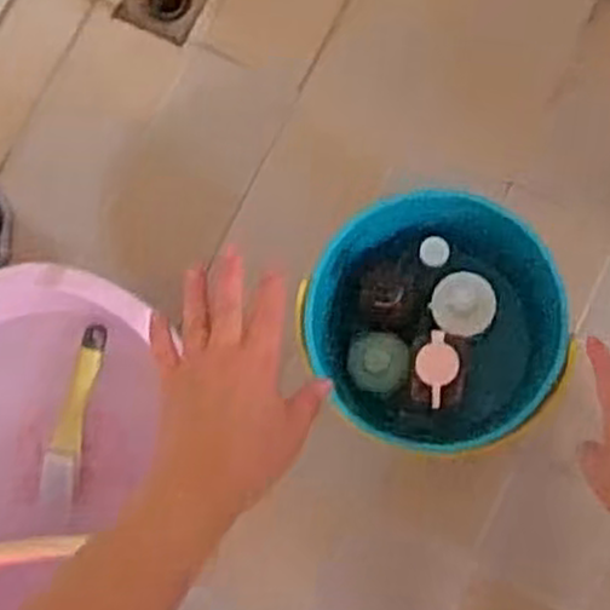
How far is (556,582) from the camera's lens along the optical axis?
109.8 cm

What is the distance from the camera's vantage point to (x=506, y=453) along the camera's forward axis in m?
1.124

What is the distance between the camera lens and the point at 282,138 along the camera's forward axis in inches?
48.94

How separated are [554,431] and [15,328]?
0.622 meters

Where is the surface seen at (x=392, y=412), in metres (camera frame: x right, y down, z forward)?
(0.097, 0.115, 1.027)

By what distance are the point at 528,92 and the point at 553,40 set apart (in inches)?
3.04

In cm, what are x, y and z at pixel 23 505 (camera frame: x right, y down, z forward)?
(-30.8, 22.2, 114.4)

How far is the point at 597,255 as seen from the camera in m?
1.183

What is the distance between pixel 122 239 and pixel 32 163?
155 mm

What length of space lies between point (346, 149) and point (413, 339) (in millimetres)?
346

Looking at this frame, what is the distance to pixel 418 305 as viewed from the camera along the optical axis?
1017 mm

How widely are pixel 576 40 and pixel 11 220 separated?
766 millimetres

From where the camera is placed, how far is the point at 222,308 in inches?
23.53

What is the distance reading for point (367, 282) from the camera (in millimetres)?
998

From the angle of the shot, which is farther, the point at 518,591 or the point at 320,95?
the point at 320,95

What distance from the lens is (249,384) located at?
545mm

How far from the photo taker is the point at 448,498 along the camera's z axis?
113.4 centimetres

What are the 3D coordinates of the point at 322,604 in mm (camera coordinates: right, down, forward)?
(25, 343, 1124)

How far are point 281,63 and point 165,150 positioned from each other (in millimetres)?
188

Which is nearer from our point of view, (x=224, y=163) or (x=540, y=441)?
(x=540, y=441)
